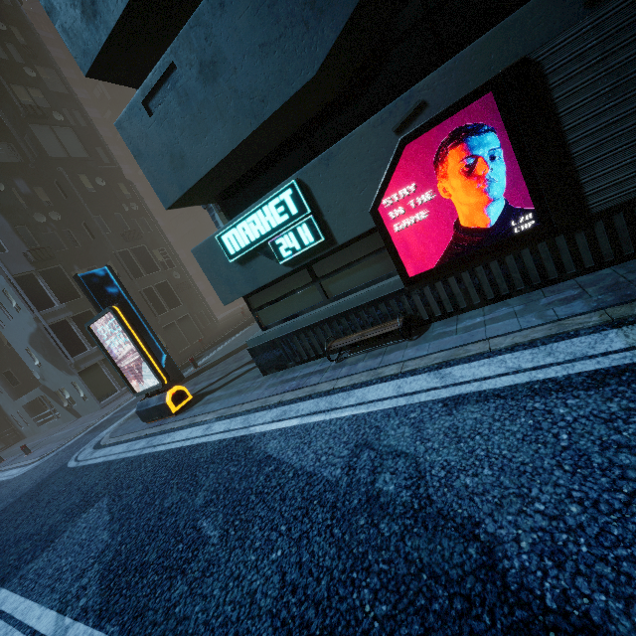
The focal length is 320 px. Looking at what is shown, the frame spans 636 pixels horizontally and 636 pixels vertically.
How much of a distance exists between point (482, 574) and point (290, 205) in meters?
5.56

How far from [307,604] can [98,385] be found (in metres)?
20.9

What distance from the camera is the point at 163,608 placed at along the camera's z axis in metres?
2.95

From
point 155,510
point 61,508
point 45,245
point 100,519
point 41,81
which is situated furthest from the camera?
point 41,81

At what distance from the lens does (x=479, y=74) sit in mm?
4219

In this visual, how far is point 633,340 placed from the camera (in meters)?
3.08

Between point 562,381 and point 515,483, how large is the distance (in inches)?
50.3

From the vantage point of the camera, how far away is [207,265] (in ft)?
24.2

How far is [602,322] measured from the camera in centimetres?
354

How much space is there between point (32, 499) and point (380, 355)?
33.1 feet

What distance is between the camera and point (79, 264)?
2122 centimetres

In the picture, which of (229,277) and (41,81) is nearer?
(229,277)

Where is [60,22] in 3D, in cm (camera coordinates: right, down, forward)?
(-515, -590, 635)

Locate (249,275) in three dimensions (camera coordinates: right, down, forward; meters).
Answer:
(-1.50, -0.93, 7.02)

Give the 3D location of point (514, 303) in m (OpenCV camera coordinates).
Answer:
(3.02, -0.22, 4.89)

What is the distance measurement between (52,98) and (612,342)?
32.1m

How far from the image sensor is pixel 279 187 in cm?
593

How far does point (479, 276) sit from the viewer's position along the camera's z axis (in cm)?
516

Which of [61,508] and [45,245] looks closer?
[61,508]

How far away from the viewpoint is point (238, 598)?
8.70 feet

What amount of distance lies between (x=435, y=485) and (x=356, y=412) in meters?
1.75

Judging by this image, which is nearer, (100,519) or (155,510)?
(155,510)

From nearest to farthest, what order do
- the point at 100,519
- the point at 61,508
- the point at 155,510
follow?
the point at 155,510 < the point at 100,519 < the point at 61,508
